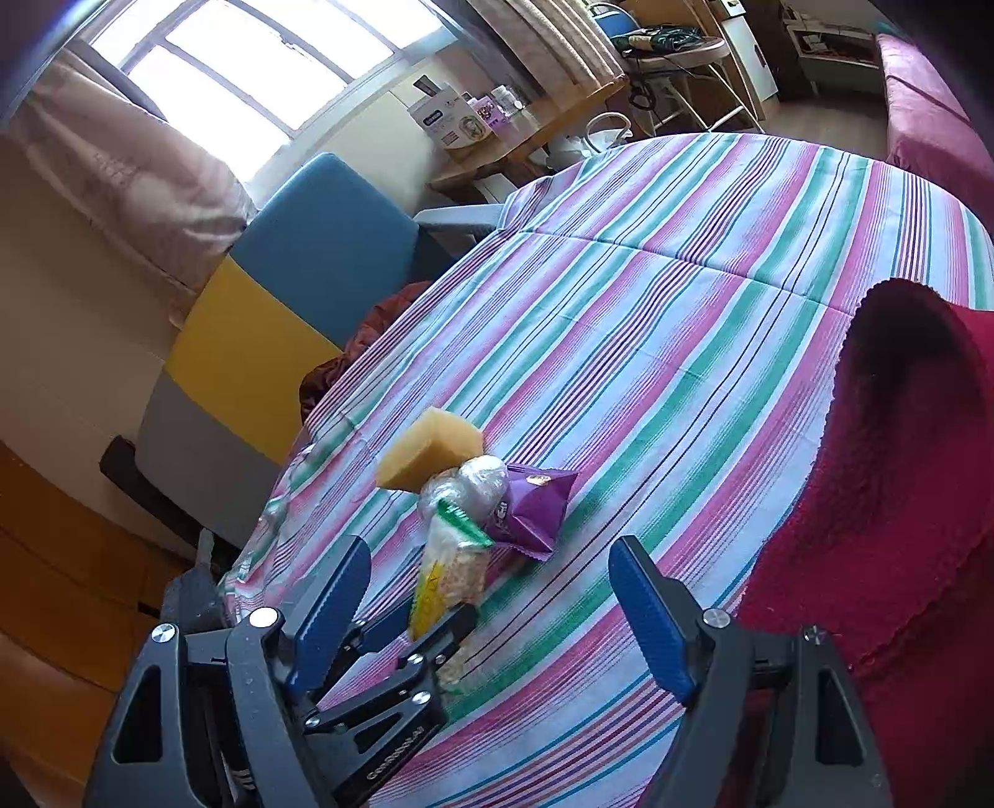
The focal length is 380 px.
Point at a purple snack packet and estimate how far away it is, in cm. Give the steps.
Location: (526, 520)
Endpoints: (502, 497), (563, 518)
Size in pixels = sqrt((563 - 502)**2 + (518 - 497)**2) = 65 px
Physical size ~ 3.8 cm
Depth = focal length * physical size / size in pixels = 380 * 3.8 / 65 = 22.2 cm
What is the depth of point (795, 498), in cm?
13.9
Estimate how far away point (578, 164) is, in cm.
48.1
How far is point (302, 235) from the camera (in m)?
0.783
